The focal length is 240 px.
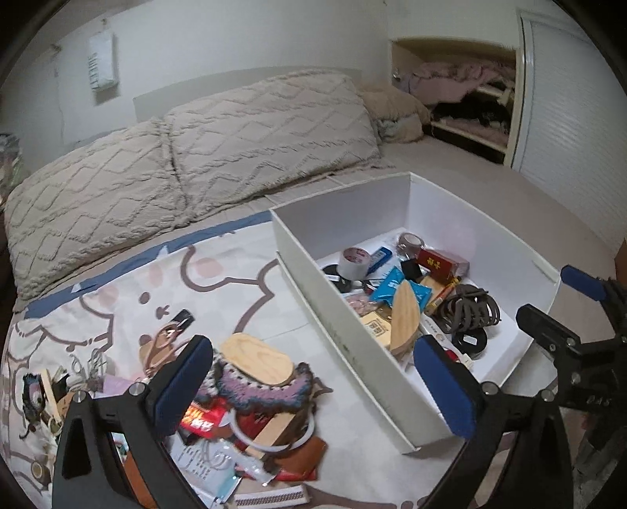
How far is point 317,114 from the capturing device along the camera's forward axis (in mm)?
650

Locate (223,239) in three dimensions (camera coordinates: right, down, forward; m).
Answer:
(-0.152, -0.053, 0.400)

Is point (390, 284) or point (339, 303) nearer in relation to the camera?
point (339, 303)

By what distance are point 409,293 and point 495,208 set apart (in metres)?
0.54

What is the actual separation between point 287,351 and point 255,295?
10.6cm

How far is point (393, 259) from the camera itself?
1.223ft

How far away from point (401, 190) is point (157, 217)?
1.854 ft

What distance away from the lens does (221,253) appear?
0.40m

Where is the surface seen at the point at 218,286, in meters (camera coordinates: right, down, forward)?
(-0.146, 0.028, 0.358)

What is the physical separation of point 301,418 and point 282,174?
0.59 m

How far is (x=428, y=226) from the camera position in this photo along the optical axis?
1.281 ft

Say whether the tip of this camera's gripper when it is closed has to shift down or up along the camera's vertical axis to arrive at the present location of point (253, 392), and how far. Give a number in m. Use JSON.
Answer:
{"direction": "down", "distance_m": 0.088}

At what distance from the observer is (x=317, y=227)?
1.172 feet

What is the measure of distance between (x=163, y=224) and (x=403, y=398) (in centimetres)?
61.6

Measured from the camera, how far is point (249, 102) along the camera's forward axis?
58.3 cm

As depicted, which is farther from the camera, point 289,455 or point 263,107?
point 263,107

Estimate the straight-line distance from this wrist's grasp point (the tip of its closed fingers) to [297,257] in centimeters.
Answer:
13.9

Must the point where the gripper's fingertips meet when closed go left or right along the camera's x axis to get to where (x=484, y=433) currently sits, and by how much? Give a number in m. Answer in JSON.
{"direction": "right", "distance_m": 0.050}

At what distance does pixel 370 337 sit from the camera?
0.16m

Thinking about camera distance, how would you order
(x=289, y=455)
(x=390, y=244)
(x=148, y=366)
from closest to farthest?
(x=289, y=455)
(x=148, y=366)
(x=390, y=244)

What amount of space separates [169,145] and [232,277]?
50.9 cm

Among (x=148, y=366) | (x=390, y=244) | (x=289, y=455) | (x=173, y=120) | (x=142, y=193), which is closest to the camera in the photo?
(x=289, y=455)

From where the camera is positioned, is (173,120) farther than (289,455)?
Yes

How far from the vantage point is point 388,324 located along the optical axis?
0.824ft

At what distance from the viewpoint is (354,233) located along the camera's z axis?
39.9 centimetres

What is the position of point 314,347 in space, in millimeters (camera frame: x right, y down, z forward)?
(3, 96, 286)

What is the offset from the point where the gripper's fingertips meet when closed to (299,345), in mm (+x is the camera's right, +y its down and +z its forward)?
(-14, 60, 158)
